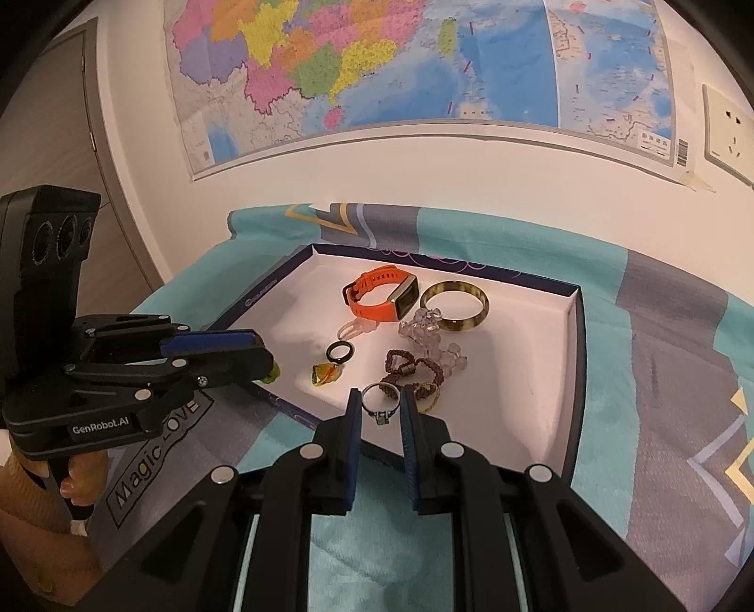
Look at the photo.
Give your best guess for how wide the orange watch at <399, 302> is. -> 2.5 inches wide.
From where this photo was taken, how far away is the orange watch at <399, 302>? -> 9.6 inches from the camera.
